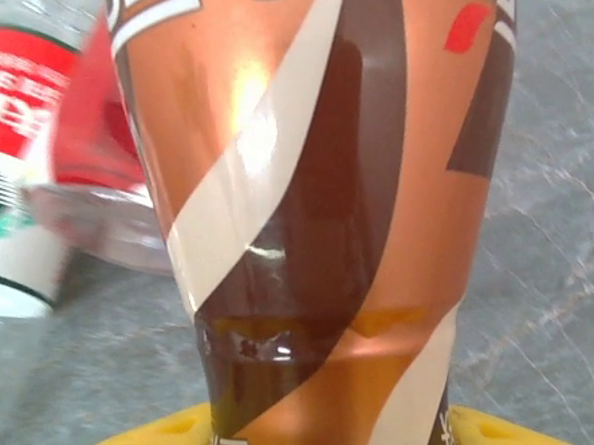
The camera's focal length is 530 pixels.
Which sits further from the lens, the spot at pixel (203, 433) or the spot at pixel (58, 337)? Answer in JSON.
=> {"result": "spot at pixel (58, 337)"}
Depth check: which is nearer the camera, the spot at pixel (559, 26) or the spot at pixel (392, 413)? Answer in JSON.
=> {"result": "spot at pixel (392, 413)"}
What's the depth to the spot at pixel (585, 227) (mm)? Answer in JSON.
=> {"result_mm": 178}
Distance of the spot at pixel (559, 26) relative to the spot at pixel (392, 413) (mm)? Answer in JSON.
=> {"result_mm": 218}
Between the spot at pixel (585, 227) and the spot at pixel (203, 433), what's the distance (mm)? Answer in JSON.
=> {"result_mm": 156}
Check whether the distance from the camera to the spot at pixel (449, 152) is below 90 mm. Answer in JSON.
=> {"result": true}
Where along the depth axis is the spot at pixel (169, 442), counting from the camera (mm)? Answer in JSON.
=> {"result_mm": 77}
